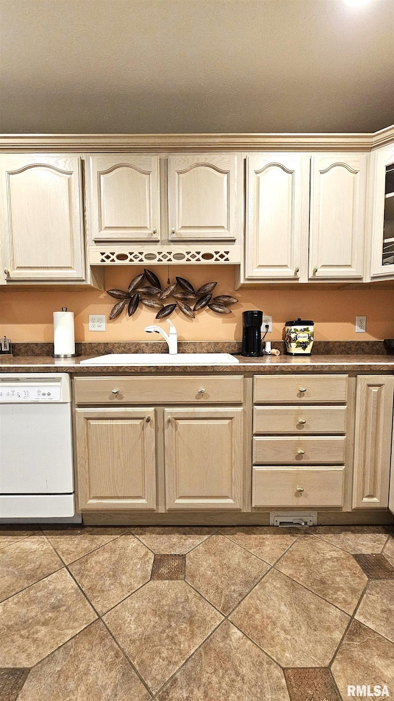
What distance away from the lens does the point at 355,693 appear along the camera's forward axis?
101 centimetres

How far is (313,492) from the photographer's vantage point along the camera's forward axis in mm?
1776

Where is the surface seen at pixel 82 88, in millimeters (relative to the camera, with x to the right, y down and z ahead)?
(-646, -1472, 1768)

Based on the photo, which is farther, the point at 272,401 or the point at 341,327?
the point at 341,327

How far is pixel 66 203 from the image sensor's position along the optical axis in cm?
191

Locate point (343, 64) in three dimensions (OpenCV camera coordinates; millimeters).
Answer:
(777, -1512, 1663)

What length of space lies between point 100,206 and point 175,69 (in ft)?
2.66

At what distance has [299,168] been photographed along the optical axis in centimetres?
189

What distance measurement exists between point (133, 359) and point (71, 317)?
0.50 meters

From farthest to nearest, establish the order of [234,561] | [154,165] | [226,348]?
[226,348] → [154,165] → [234,561]

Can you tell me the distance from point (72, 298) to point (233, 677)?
217cm

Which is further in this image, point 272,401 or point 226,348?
point 226,348

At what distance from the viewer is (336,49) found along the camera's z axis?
158 centimetres

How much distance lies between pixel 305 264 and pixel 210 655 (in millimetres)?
1926

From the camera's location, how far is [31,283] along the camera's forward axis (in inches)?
78.0

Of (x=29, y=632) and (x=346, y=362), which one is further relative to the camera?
(x=346, y=362)

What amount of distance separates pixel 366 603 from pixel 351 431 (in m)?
0.76

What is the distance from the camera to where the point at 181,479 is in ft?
5.81

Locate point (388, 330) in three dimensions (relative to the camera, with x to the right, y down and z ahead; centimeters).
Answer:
(139, -14, 229)

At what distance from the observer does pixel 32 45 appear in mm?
1532

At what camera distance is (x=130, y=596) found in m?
1.36

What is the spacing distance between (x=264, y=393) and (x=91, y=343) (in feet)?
4.19

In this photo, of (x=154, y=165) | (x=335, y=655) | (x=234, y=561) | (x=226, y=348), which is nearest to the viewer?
(x=335, y=655)
